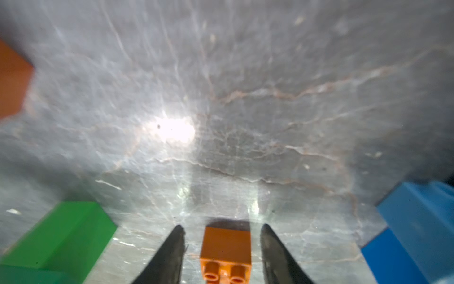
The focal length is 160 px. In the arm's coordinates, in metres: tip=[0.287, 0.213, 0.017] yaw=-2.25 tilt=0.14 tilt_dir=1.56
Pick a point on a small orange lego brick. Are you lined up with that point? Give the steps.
Small orange lego brick: pixel (226, 245)
Going straight down, the gripper lands at: (225, 216)
Gap right in the image ≈ 0.001 m
Gap up in the image ≈ -0.013 m
Image right, in the arm's axes = (cos(yaw), sin(yaw)) = (cos(-2.25), sin(-2.25)) = (-0.628, -0.778)
Image up, in the arm's axes = (-sin(yaw), cos(yaw)) = (0.778, -0.628)
Move = gap right * image right + gap up * image up = 0.001 * (-0.628, -0.778) + (-0.013) * (0.778, -0.628) = (-0.011, 0.007) m
Goal = tip + move = (0.287, 0.213) + (-0.011, 0.007) = (0.276, 0.220) m
Length of the move = sqrt((-0.011)^2 + 0.007^2) = 0.013 m
Lined up (within 0.02 m)? 0.013 < 0.02, so yes
